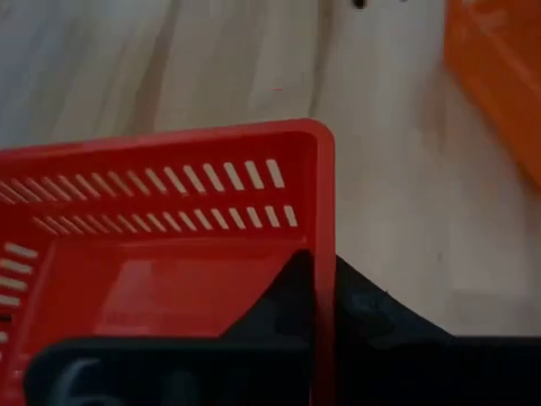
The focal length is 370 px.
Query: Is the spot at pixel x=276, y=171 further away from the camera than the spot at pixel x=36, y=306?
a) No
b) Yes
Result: a
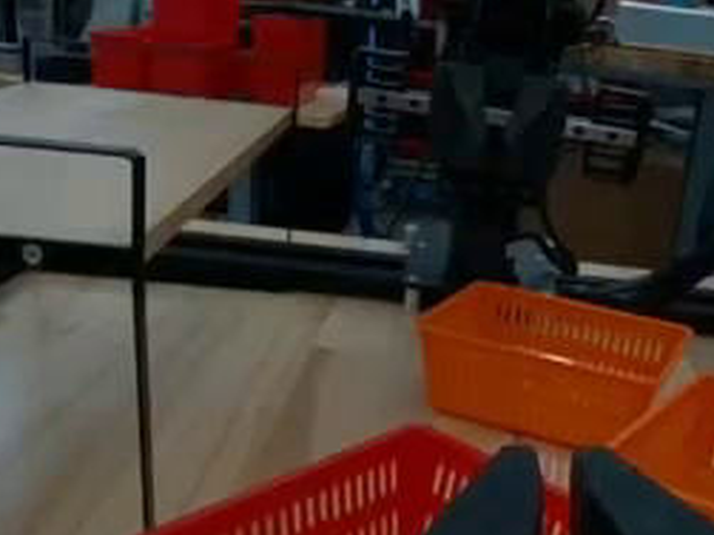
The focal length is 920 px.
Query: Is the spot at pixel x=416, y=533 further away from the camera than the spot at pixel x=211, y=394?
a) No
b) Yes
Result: a
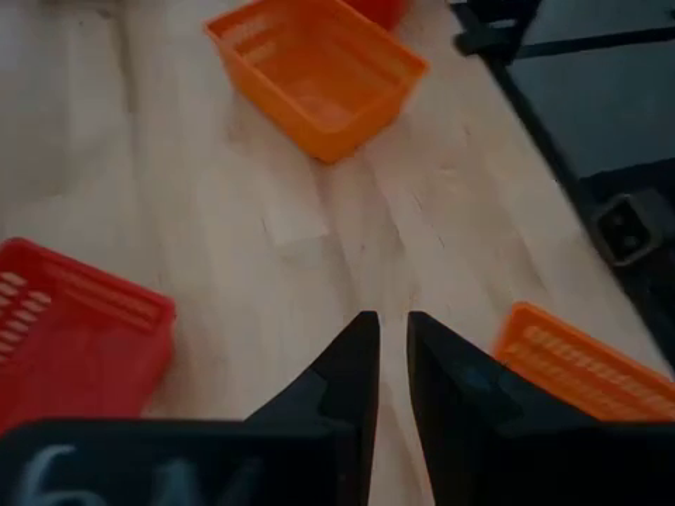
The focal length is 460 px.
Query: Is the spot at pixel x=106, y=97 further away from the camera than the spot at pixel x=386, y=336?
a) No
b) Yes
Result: b
